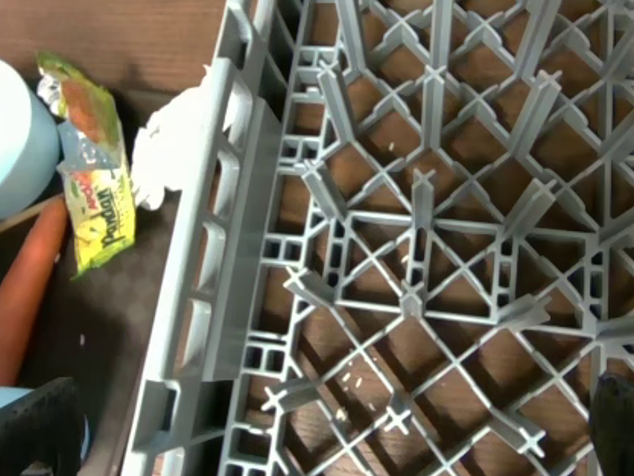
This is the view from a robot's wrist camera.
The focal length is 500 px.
Prompt: Is the gap between the camera and the surface at (x=432, y=385) smaller than 0.16 m? Write 1 for yes and 0 for no.
Response: 0

Prompt: Measure the surface at (x=555, y=437) to the surface at (x=69, y=215), straight line. Answer in meters. Round it.
Response: The distance separating the surface at (x=555, y=437) and the surface at (x=69, y=215) is roughly 0.34 m.

Prompt: Tell me how far into the scene the surface at (x=207, y=151) sits, measured from the camera. Answer in meters. Round it.
Response: Relative to the camera, the surface at (x=207, y=151) sits at a depth of 0.24 m.

Prompt: How distant is the surface at (x=432, y=385) from the surface at (x=572, y=415)? Answer in meters. Round it.
Response: The direct distance between the surface at (x=572, y=415) and the surface at (x=432, y=385) works out to 0.08 m.

Prompt: depth check: the surface at (x=507, y=95) vs the surface at (x=555, y=437), which is farther
Response: Of the surface at (x=507, y=95) and the surface at (x=555, y=437), the more remote from the camera is the surface at (x=507, y=95).

Prompt: What is the distance between the camera and the surface at (x=431, y=324)? Answer in meters. Round it.
Response: Looking through the camera, the surface at (x=431, y=324) is about 0.28 m away.

